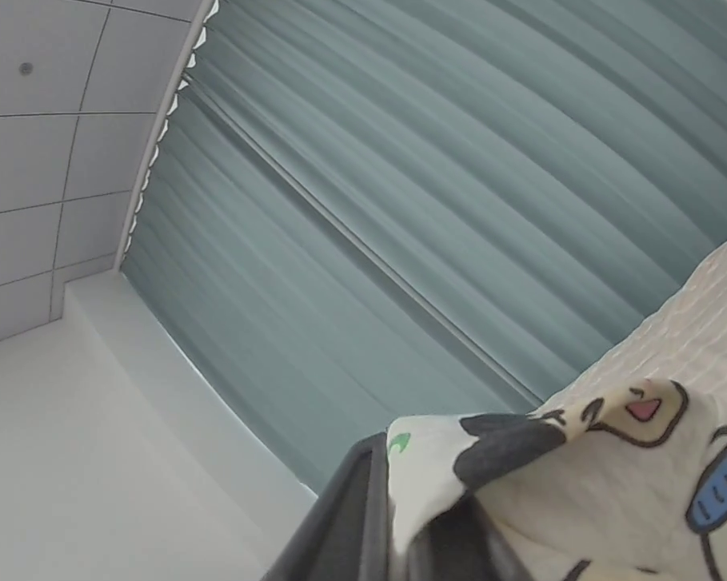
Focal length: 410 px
What's the distance to the spot at pixel (509, 139) from the camera position? Measure in meters. Digits only.
Answer: 1.44
What's the distance to the spot at pixel (697, 132) from the camera position? Measure in meters. Digits only.
Answer: 1.12
What's the distance to the spot at pixel (550, 324) from the camera position? Measure in meters. Digits only.
Answer: 1.60
What's the distance to the spot at pixel (41, 407) from the camera position? Measure in meters. Digits only.
Answer: 2.38
What's the distance to the spot at pixel (394, 205) from the camera position? Measure in meters. Digits only.
Answer: 1.76
What's the distance to the spot at pixel (441, 248) from the camera position? Measure in meters. Digits only.
Answer: 1.72
Quick one: depth of the spot at pixel (445, 282)? Measure in meters. Digits only.
Answer: 1.76
Distance of the spot at pixel (550, 324) relative to the spot at pixel (509, 139)? Measure in meters. Digits only.
Answer: 0.76
